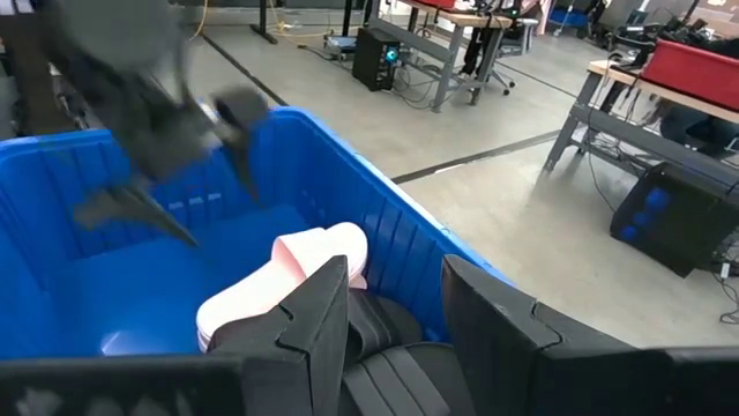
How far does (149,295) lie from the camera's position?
56.1cm

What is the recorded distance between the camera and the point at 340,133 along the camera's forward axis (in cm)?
286.6

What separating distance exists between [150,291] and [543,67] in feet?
18.950

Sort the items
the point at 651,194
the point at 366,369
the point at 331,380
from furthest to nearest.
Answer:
the point at 651,194, the point at 366,369, the point at 331,380

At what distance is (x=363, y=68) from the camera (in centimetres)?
371.6

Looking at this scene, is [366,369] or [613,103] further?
[613,103]

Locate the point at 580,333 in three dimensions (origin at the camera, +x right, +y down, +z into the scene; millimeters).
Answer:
(37, 22, 64)

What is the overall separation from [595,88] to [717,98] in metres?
0.700

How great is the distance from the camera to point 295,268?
488 mm

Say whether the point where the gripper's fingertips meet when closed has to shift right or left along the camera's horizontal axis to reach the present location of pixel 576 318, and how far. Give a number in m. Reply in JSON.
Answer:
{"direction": "right", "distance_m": 0.990}

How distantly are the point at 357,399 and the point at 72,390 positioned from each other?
1.186ft

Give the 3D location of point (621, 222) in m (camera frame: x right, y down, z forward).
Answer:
(1.578, 0.099, 2.315)

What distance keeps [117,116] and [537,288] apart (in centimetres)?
198.7

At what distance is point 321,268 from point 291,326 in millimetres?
29

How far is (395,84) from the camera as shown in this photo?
3.731 metres

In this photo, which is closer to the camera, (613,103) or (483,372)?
(483,372)

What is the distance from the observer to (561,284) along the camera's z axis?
195.0cm

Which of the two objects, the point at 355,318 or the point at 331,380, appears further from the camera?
the point at 355,318

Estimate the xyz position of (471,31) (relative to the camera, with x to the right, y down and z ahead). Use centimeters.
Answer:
(98.0, -163.5, 351.4)

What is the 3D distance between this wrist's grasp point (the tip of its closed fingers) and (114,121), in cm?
28.5

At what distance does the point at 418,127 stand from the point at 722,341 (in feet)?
7.484

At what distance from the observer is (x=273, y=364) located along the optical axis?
40mm

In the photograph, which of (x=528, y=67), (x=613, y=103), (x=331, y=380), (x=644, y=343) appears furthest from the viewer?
(x=528, y=67)

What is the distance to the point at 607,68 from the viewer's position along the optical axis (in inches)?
93.50

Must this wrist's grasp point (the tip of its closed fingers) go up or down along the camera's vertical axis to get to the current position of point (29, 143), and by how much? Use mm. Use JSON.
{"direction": "up", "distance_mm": 97}

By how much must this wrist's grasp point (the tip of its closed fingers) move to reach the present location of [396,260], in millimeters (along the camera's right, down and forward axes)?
(31, 57, 417)

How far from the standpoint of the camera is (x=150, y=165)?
0.299 m
